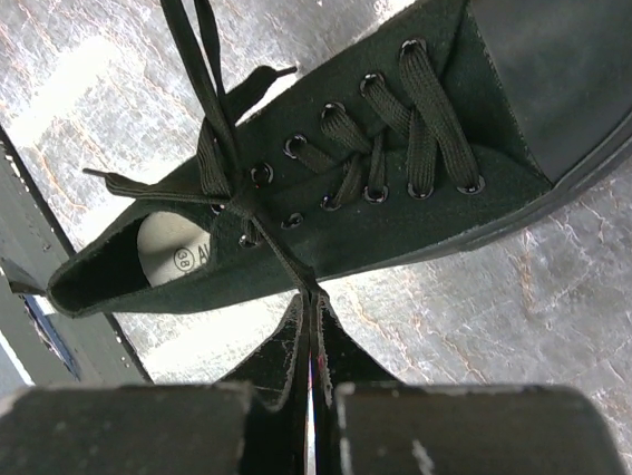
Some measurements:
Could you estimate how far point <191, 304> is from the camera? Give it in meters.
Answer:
around 0.201 m
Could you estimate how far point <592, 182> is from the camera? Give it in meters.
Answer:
around 0.138 m
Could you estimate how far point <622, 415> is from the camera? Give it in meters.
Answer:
around 0.185 m
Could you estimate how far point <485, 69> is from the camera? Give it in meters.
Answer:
around 0.128 m
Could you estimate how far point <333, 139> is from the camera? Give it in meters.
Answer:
around 0.146 m
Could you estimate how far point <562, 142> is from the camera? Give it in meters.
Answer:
around 0.128 m
